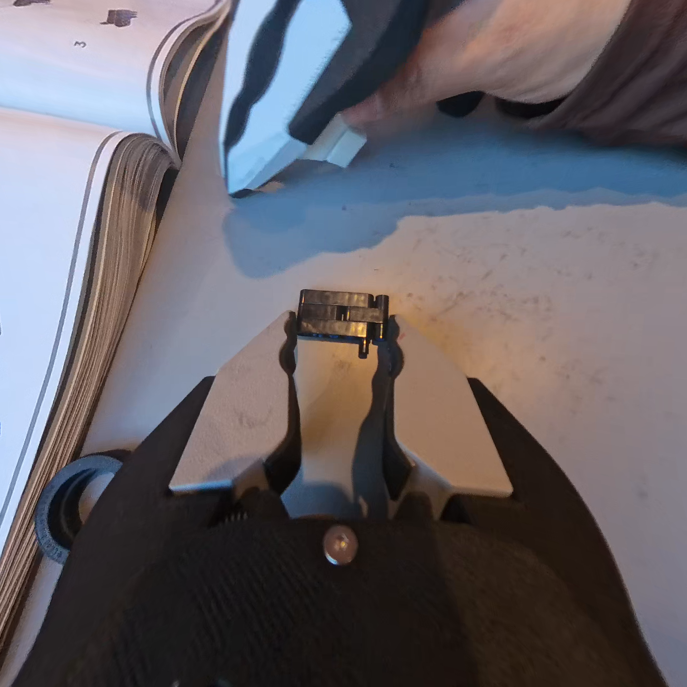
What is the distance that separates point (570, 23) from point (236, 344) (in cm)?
19.1

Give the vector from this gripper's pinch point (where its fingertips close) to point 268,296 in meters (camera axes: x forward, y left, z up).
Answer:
(0.005, 0.041, 0.010)

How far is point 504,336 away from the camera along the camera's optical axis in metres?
0.154

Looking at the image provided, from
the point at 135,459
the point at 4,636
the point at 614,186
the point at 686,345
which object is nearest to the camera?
the point at 135,459

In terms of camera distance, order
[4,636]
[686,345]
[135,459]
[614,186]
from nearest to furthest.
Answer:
[135,459], [4,636], [686,345], [614,186]

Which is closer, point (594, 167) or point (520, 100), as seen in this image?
point (520, 100)

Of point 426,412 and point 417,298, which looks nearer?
point 426,412

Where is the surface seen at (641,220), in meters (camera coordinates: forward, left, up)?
(0.171, -0.177, 0.073)

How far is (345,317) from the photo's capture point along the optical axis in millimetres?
148

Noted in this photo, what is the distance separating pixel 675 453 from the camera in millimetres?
141

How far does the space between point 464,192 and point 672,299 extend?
0.424 feet

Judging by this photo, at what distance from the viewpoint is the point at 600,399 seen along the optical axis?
0.481 ft

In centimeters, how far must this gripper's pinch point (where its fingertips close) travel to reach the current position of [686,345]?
18.4

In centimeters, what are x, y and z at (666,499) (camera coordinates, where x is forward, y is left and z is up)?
(13.6, -15.2, -7.3)

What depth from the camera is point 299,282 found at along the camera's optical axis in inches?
6.26

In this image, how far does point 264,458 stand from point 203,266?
130 mm

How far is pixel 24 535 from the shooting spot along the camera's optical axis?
0.391ft

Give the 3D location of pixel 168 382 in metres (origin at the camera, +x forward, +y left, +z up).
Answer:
(0.145, 0.088, -0.020)

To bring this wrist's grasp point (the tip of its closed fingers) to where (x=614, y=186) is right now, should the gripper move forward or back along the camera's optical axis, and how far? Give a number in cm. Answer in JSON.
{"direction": "forward", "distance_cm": 2.4}

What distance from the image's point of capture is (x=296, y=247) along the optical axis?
16.4 centimetres

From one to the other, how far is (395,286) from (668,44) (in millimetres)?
143

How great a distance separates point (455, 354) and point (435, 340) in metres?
0.013

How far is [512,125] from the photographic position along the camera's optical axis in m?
0.186

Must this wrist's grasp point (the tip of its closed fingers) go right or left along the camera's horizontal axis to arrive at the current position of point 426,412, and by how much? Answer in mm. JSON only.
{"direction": "right", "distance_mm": 23}

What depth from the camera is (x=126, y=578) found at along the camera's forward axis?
1.92 inches

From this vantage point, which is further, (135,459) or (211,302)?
(211,302)

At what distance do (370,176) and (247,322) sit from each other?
11.6 centimetres
